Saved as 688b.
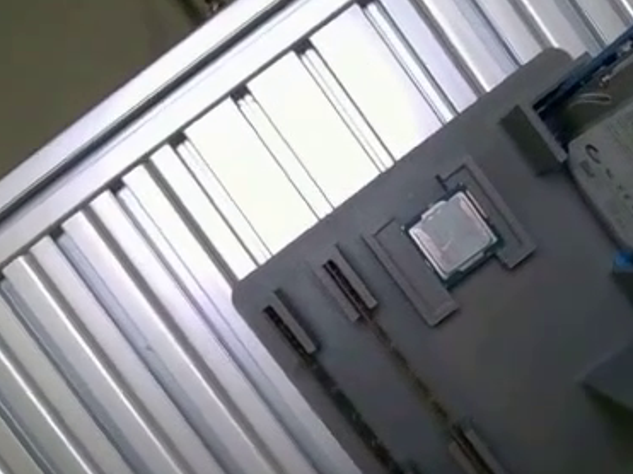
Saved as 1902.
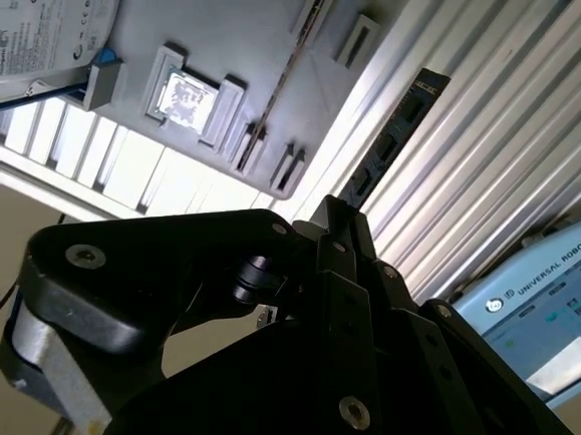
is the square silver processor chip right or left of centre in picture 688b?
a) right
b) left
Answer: a
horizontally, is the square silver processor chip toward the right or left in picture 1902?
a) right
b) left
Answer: b
